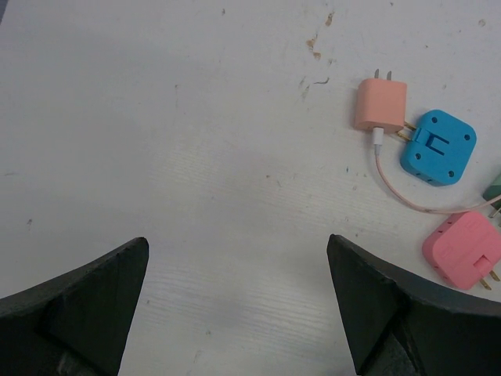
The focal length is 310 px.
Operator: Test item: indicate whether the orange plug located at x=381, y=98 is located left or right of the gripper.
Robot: Right, as far as I can tell.
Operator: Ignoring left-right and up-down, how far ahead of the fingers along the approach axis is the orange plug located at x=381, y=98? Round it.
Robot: Something like 17 cm.
